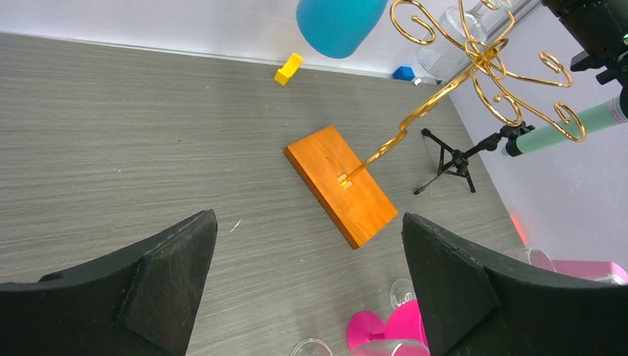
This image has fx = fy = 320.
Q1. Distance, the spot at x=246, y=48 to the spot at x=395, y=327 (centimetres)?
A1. Somewhere around 55.4 centimetres.

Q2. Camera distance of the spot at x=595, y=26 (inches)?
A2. Looks like 10.2 inches.

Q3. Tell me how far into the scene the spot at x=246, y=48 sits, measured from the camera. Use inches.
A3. 24.9 inches or so.

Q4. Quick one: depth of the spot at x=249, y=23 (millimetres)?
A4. Somewhere near 584 millimetres.

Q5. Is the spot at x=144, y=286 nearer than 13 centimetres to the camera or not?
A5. Yes.

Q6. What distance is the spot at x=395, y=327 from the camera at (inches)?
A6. Roughly 15.1 inches.

